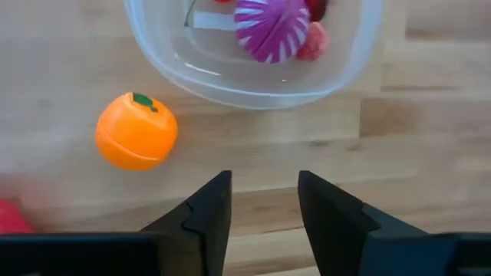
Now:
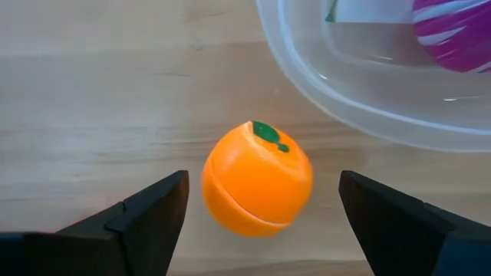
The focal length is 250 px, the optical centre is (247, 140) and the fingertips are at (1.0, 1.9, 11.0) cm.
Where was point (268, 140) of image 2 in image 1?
[144, 105]
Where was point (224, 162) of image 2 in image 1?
[110, 119]
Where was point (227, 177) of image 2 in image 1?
[112, 129]
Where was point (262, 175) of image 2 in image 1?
[136, 126]
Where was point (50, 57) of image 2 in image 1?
out of view
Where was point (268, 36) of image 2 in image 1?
[133, 30]
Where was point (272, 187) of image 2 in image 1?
[144, 133]
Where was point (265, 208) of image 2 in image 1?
[139, 148]
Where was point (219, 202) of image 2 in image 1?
[108, 147]
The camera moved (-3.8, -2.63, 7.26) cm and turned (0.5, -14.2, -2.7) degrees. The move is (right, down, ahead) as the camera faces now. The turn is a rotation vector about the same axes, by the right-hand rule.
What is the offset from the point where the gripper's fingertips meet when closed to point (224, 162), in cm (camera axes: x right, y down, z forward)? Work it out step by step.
In image 1: (110, 119)
Lens distortion: small
Without the rotation = (110, 119) rotated by (-0.5, 14.2, 2.7) degrees = (183, 119)
Disparity in y = 119 - 162 = -43 px
Pixels from centre = 119 - 140 = -21 px
Depth = (focal length * move down - pixels from centre * move ahead) / disparity = (250 * (-2.63) - (-21) * 7.26) / (-43) = (-657.5 - (-152.46)) / (-43) = -505.04 / (-43) = 11.7 cm
Right of the camera = (x - centre x) * depth / focal length = (224 - 247) * 11.7 / 250 = -1.1 cm
Down from the camera = (y - centre y) * depth / focal length = (162 - 140) * 11.7 / 250 = 1.0 cm
From the fingertips = (right, down, depth) - fingertips = (-1.1, 1.0, 11.7) - (1.0, 1.9, 11.0) = (-2.1, -0.9, 0.7) cm
Between the fingers? maybe
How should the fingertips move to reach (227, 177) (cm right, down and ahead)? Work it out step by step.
In image 1: (112, 129)
Lens distortion: small
Without the rotation = (112, 129) rotated by (-0.5, 14.2, 2.7) degrees = (184, 128)
Disparity in y = 128 - 177 = -49 px
Pixels from centre = 128 - 140 = -12 px
Depth = (focal length * move down - pixels from centre * move ahead) / disparity = (250 * (-2.63) - (-12) * 7.26) / (-49) = (-657.5 - (-87.12)) / (-49) = -570.38 / (-49) = 11.6 cm
Right of the camera = (x - centre x) * depth / focal length = (227 - 247) * 11.6 / 250 = -0.9 cm
Down from the camera = (y - centre y) * depth / focal length = (177 - 140) * 11.6 / 250 = 1.7 cm
From the fingertips = (right, down, depth) - fingertips = (-0.9, 1.7, 11.6) - (1.0, 1.9, 11.0) = (-1.9, -0.2, 0.6) cm
Between the fingers? maybe
